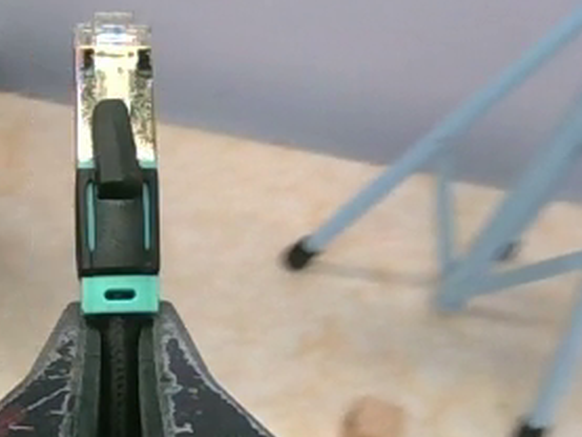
The z-distance from the camera to the spot at (x=286, y=358) is 25 inches.
The distance between the camera and the spot at (x=160, y=423) comes out to 4 inches.
Depth comparison of the spot at (x=110, y=66) and the spot at (x=383, y=32): the farther is the spot at (x=383, y=32).
The distance separating the spot at (x=110, y=66) and the spot at (x=383, y=32) is roughly 27 inches.
